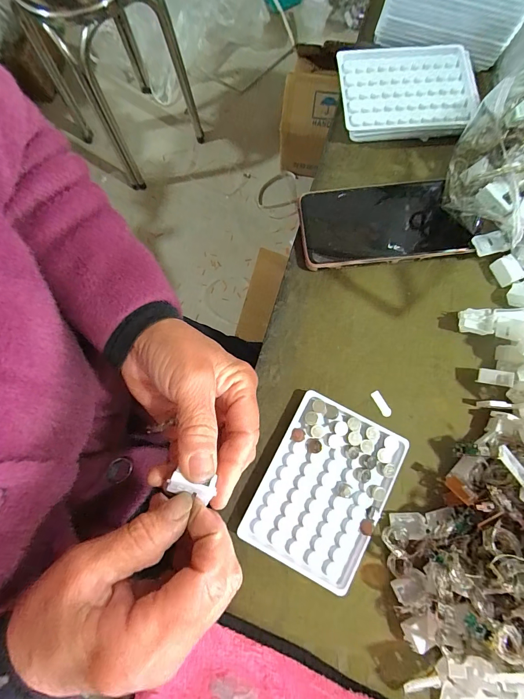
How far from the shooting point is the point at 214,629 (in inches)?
10.49

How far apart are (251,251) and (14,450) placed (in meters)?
0.998

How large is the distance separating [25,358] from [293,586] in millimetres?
258

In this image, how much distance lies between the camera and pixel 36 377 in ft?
0.712

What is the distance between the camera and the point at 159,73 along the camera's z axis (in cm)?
123.9

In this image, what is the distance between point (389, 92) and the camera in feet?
1.122

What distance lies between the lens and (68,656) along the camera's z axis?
0.514 feet

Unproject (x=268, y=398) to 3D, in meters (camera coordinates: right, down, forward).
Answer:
(0.006, 0.043, 0.306)

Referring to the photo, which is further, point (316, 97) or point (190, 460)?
point (316, 97)

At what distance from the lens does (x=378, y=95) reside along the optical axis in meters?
0.342

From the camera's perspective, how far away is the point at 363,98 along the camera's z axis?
34.3cm

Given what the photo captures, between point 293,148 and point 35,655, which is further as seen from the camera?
point 293,148

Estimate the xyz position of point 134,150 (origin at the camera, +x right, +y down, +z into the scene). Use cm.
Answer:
(-44.3, -69.0, 119.9)

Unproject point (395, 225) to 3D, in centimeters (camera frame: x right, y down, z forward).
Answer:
(13.7, -12.8, 35.7)

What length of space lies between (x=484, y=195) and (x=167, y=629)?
349 millimetres

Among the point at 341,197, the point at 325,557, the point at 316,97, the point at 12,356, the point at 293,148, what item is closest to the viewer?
the point at 12,356

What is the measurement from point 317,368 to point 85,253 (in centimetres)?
20.6

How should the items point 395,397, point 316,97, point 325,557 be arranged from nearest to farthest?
1. point 325,557
2. point 395,397
3. point 316,97

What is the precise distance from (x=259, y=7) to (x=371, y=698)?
5.700 ft

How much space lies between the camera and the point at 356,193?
337 millimetres

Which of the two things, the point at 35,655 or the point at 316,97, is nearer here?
the point at 35,655

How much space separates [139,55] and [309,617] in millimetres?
1635

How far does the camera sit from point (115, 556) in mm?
178
